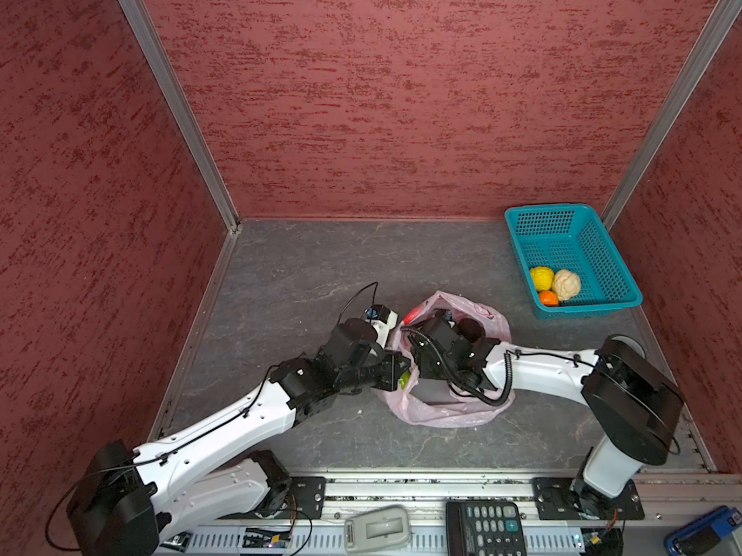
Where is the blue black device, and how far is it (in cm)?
(707, 529), 69.4 cm
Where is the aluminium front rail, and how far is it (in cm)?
(356, 492), 76.8 cm
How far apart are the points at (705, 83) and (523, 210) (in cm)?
49.4
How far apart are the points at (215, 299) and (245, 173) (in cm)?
36.9
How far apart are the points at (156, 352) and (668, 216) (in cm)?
129.3
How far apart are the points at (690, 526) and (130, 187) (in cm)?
127.4
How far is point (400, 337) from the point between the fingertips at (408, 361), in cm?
7.4
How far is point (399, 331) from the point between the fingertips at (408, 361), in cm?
8.9
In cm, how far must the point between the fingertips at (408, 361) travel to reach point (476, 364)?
17.7
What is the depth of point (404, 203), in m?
1.217
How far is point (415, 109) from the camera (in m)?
0.973
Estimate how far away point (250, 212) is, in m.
1.265
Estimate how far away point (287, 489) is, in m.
0.667
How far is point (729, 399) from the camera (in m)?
0.806
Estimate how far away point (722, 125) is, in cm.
83.5
